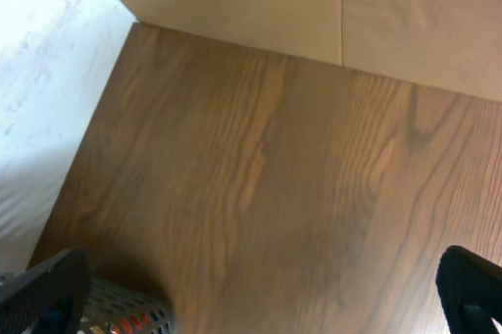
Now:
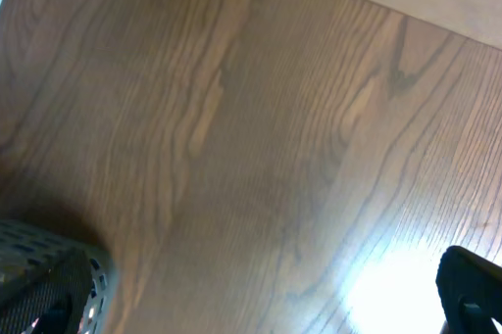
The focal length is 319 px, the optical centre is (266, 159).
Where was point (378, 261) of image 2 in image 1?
[420, 307]
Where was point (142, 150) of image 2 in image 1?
[199, 212]
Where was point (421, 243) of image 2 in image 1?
hidden
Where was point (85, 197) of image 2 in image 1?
[153, 255]
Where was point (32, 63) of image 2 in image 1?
[116, 148]
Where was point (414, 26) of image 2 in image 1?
[423, 93]
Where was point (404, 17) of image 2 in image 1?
[413, 86]
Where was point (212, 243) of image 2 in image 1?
[261, 294]
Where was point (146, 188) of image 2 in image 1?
[203, 245]
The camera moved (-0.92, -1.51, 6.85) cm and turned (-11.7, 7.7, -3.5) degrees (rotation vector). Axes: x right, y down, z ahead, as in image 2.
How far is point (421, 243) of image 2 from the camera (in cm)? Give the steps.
In image 1: hidden, so can't triangulate
Estimated depth ≈ 40.7 cm
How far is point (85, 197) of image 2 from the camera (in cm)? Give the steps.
In image 1: (153, 255)
Lens distortion: small
Without the rotation = (153, 255) rotated by (11.7, -7.7, 3.5) degrees = (104, 182)
Parallax in x = 104 − 85 = 19 px
Pixels from centre = 104 − 266 = -162 px
Depth = (focal length × move right − pixels from centre × move ahead) ÷ parallax = (319 × (-0.92) − (-162) × 6.85) ÷ 19 = (-293.48 − (-1109.7)) ÷ 19 = 816.22 ÷ 19 = 43.0 cm
